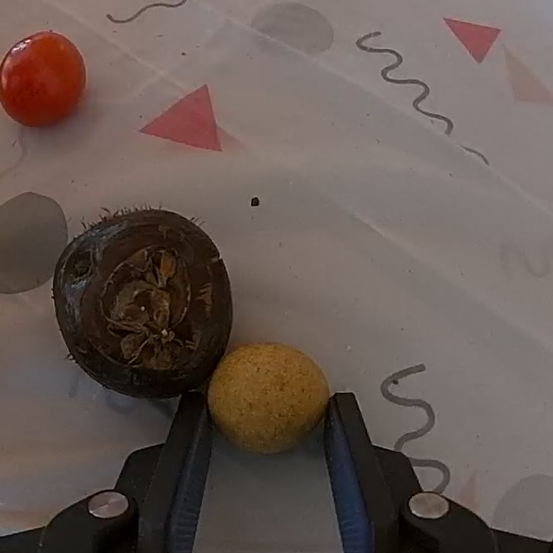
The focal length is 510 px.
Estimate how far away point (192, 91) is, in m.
0.156
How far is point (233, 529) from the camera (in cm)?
10.8
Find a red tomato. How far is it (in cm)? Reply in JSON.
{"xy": [39, 78], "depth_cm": 13.1}
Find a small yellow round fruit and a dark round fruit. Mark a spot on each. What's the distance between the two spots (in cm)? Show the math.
Small yellow round fruit: pixel (267, 390), depth ≈ 10.6 cm
Dark round fruit: pixel (142, 293), depth ≈ 10.8 cm
Offset across the image ≈ 3.4 cm
Depth offset = 10.8 − 10.6 = 0.2 cm
Total distance = √(offset across the image² + depth offset²) = √(3.4² + 0.2²) = 3.4 cm
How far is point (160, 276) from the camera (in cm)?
11.0
